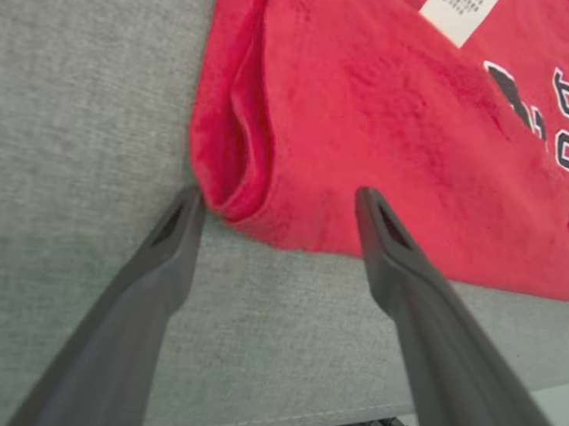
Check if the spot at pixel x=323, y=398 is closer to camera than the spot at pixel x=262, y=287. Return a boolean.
False
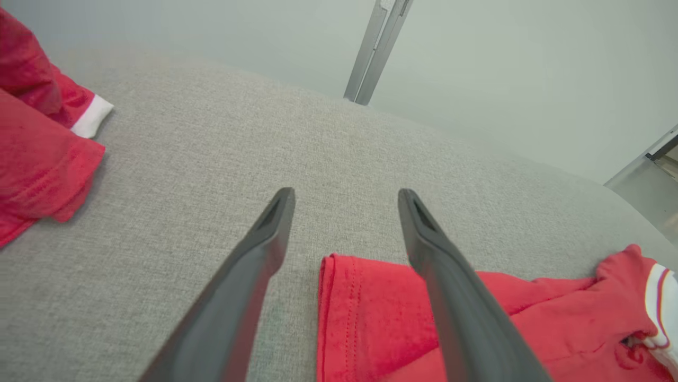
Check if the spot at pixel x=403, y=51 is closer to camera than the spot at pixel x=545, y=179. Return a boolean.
False
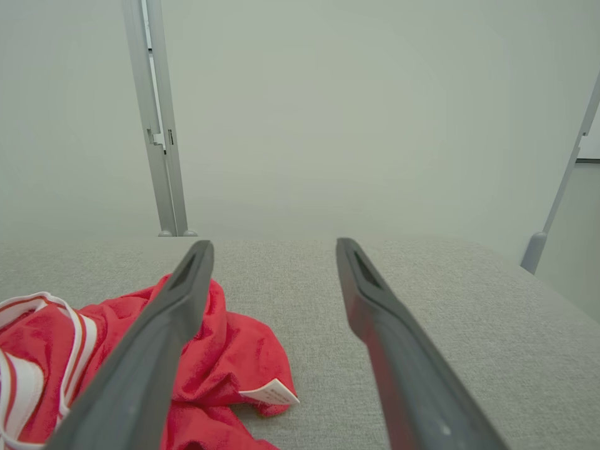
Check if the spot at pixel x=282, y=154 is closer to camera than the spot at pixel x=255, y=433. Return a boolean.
False
